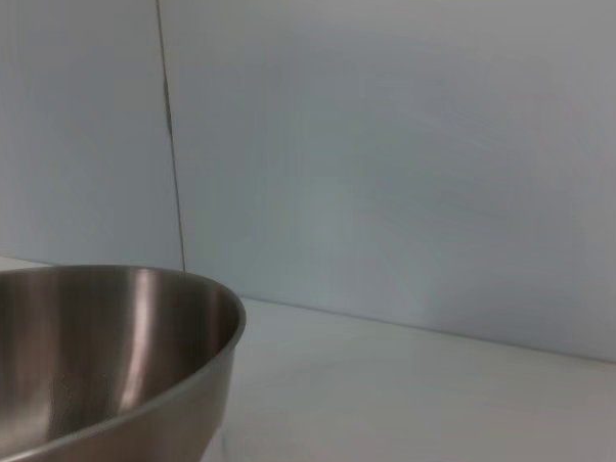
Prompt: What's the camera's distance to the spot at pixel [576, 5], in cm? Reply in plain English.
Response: Seen from the camera, the spot at pixel [576, 5] lies at a depth of 38.5 cm.

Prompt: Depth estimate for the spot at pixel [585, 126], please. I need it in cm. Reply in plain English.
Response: Measured from the camera, the spot at pixel [585, 126] is 40.3 cm away.

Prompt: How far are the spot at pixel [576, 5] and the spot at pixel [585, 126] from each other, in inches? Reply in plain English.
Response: The distance separating the spot at pixel [576, 5] and the spot at pixel [585, 126] is roughly 3.0 in.

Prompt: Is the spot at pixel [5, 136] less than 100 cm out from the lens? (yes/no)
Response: yes

